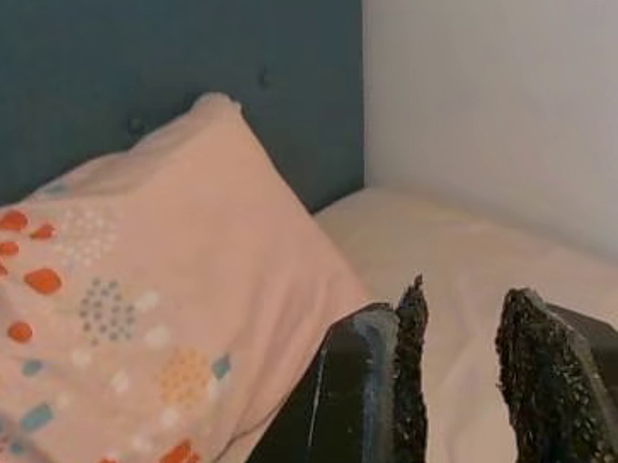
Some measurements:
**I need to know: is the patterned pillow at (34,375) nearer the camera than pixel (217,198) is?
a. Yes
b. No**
a

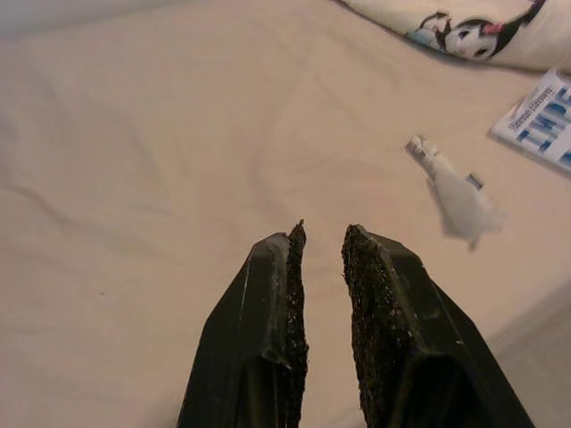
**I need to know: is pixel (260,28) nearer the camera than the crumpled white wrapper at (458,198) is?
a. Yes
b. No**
b

